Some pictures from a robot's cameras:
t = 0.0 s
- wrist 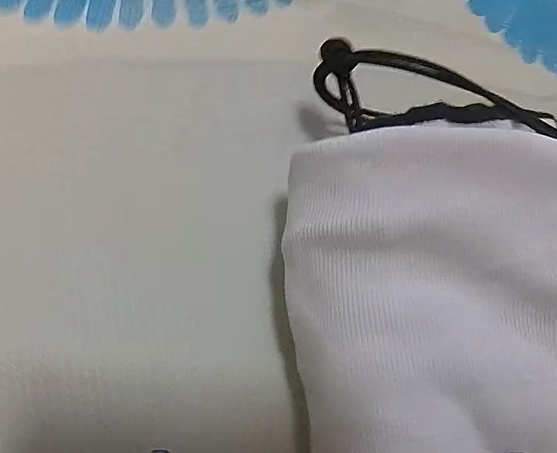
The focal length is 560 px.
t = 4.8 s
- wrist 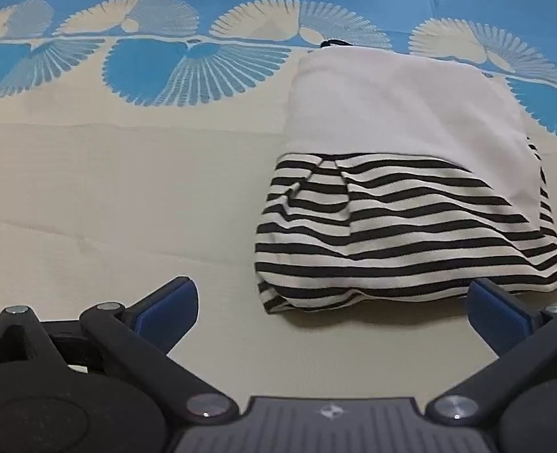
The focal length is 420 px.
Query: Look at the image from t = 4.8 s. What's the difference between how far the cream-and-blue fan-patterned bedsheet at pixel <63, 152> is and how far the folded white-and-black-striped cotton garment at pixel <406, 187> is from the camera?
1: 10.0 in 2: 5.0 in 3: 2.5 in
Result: 2
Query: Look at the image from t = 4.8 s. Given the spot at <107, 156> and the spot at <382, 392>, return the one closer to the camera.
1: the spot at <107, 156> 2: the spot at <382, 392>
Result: 2
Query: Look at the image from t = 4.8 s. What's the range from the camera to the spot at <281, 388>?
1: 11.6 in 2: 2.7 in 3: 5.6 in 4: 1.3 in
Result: 1
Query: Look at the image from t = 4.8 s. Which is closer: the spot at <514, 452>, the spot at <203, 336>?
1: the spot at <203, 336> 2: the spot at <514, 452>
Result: 2
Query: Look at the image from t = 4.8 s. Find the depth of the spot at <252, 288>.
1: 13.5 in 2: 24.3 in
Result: 1
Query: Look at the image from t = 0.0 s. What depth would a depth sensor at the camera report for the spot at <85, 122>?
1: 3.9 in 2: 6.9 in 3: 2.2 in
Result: 2
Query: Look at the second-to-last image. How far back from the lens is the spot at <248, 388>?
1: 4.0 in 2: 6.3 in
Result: 2
